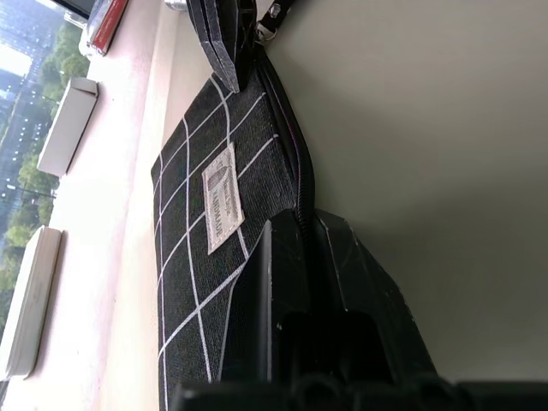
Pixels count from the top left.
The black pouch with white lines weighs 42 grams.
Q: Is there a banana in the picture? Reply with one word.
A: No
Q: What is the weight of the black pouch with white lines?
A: 42 grams
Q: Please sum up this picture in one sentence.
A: A black fabric pouch with a white grid pattern is near a dark gripper, with white rectangular objects by a window off to the side.
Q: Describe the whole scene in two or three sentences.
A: A dark pouch with white crossing lines and a small light label rests on a pale surface, next to black gripper parts. Along the left side, white rectangular objects sit on a pale ledge beside a window. Green trees can be seen outside.
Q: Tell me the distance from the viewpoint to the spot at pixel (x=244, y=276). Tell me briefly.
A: Maybe 7.1 cm.
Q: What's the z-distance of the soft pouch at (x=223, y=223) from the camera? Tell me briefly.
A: Depth: 13.0 cm.
